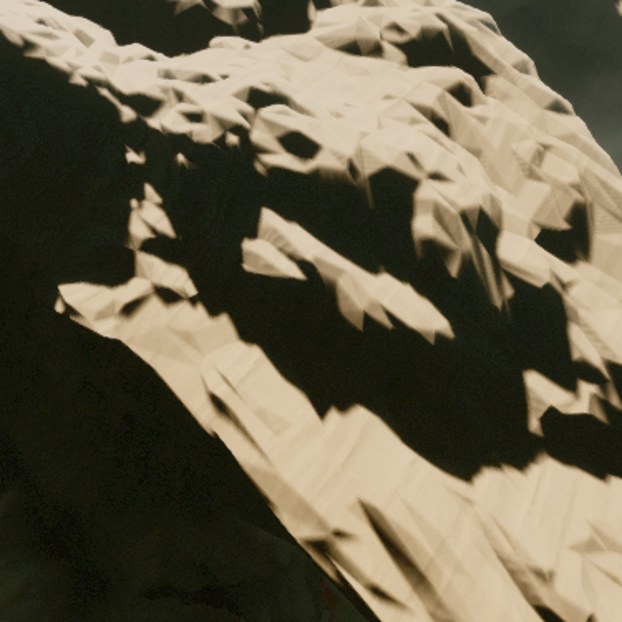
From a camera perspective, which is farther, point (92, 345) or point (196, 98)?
point (196, 98)

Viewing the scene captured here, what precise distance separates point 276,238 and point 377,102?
6.57 metres

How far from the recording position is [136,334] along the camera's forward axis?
13473mm

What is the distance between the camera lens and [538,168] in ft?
57.4

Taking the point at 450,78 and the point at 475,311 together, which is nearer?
the point at 475,311

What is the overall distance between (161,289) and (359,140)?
6.55 m

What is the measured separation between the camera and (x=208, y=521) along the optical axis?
1508 centimetres

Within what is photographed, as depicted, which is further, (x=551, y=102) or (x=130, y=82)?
(x=551, y=102)

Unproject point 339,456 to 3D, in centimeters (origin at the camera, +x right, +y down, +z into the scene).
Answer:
(61, 333, 1174)

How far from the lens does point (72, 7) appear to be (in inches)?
781

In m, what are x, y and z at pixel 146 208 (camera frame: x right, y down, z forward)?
(-4.75, -2.87, 15.34)

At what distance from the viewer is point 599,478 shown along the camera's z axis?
44.4 feet

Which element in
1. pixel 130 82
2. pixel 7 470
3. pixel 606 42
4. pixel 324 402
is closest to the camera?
pixel 324 402

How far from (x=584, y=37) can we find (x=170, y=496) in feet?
204

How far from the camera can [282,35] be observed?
20.6 meters

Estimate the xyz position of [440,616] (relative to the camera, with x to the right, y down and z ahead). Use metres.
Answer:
(2.55, 6.06, 10.06)

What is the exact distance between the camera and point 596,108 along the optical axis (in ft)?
186

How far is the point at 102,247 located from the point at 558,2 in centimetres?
5723

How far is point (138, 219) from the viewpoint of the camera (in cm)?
1518

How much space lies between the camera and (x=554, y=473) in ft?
43.6

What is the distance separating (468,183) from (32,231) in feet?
40.4

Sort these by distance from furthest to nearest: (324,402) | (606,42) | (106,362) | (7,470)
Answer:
1. (606,42)
2. (7,470)
3. (106,362)
4. (324,402)

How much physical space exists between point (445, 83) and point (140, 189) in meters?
10.6
